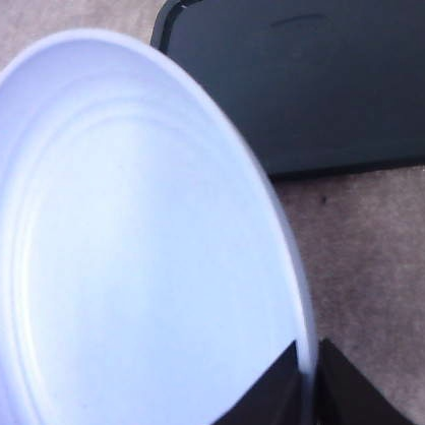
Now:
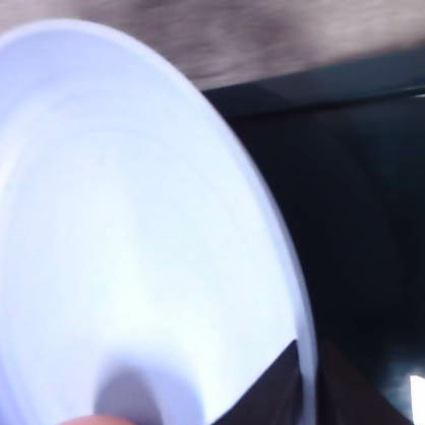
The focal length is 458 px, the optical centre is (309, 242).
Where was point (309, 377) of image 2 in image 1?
moved
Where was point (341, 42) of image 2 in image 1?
out of view
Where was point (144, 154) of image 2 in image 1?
out of view
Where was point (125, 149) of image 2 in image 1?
out of view
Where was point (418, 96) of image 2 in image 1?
out of view
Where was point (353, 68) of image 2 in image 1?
out of view
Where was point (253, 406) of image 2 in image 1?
on the gripper
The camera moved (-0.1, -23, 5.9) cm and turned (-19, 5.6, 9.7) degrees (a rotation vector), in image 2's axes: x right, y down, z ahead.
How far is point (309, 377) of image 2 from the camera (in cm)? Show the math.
Match in image 1: it moved, so can't triangulate
Estimated depth ≈ 10.8 cm
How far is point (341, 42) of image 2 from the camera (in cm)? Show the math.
Match in image 1: out of view, so can't triangulate
Estimated depth ≈ 12.7 cm
